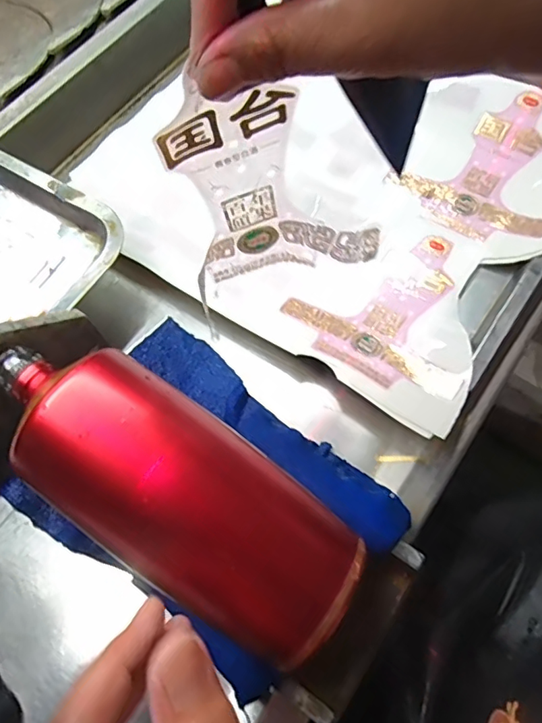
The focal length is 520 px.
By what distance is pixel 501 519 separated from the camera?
1.322ft

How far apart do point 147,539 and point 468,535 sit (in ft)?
0.859

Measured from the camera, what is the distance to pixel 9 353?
0.276m

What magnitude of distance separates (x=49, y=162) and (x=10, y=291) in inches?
8.57

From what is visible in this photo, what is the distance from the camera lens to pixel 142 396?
26.3 centimetres

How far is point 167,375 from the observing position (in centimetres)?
39.1

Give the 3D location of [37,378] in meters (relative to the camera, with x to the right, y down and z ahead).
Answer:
(-0.122, 0.009, 0.274)

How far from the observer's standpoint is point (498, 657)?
0.327m

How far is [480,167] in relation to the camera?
1.451 feet

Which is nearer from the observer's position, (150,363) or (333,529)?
(333,529)

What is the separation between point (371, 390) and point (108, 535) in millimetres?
186

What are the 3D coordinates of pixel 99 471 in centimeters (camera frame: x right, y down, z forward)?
(-8.0, 5.2, 24.5)

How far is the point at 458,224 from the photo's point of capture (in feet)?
1.393

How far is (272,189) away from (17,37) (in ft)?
1.563

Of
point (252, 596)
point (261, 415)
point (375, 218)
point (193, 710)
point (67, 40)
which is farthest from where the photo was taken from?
point (67, 40)

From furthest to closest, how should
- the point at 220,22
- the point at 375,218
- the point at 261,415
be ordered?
the point at 375,218, the point at 261,415, the point at 220,22

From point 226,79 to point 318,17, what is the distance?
35mm

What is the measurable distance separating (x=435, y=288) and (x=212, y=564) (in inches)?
10.46

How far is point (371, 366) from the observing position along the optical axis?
36.0 centimetres

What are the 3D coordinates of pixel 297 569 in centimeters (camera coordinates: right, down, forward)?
(1.3, 9.8, 24.7)

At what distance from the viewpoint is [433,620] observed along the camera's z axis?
1.149 ft

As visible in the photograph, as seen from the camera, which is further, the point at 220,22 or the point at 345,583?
the point at 345,583

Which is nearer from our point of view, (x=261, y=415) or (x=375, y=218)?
(x=261, y=415)
